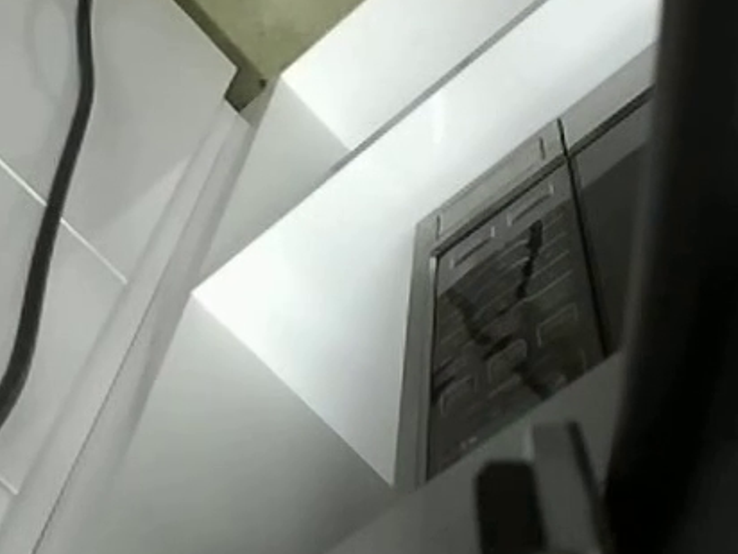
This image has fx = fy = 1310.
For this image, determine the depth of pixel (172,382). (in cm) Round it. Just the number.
65
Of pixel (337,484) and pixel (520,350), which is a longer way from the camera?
pixel (337,484)
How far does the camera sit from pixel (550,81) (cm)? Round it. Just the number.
63
